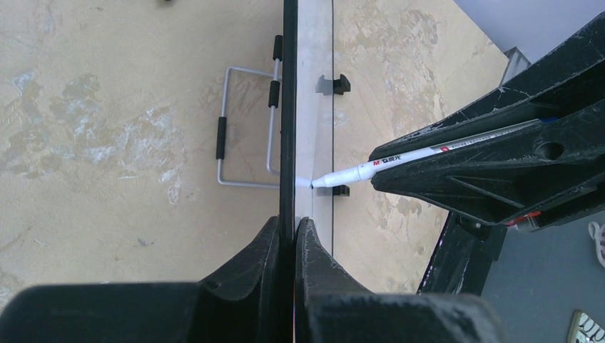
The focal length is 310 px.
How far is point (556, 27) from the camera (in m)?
0.56
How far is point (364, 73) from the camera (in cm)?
47.8
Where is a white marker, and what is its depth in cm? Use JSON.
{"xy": [359, 173], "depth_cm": 17.2}
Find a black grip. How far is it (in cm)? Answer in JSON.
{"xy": [221, 133], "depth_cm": 38.0}
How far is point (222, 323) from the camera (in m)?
0.05
